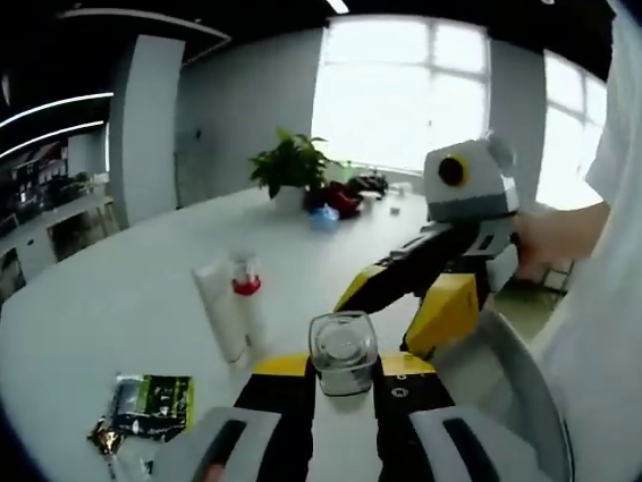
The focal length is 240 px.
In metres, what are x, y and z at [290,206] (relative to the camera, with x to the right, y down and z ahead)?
(-0.131, -0.148, 1.038)

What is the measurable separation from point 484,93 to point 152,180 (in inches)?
138.88

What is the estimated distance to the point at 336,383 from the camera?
0.091 m

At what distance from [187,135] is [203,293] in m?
3.354

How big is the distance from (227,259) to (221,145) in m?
2.919

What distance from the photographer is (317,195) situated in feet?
3.530

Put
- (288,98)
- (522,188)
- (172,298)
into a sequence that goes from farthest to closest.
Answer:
(288,98)
(522,188)
(172,298)

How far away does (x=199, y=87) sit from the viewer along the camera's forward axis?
251.1 cm

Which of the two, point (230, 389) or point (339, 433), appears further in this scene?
point (230, 389)

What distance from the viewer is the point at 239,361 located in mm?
299

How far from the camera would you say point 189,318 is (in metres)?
0.401

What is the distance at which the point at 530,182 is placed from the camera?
1.542m

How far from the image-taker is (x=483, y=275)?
4.32 inches

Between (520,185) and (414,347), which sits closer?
(414,347)

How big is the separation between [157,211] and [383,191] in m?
2.493

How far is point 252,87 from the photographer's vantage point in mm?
2321

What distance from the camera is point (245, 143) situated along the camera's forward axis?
257.5 centimetres

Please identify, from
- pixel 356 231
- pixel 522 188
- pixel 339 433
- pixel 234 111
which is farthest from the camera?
pixel 234 111

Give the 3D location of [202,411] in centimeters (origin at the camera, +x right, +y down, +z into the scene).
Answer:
(-16.4, 22.3, 23.2)

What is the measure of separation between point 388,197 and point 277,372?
1541mm

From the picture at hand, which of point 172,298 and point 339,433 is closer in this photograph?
point 339,433

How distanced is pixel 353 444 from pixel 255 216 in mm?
925

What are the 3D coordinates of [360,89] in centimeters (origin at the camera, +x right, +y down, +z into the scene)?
(35.6, -149.1, 198.9)
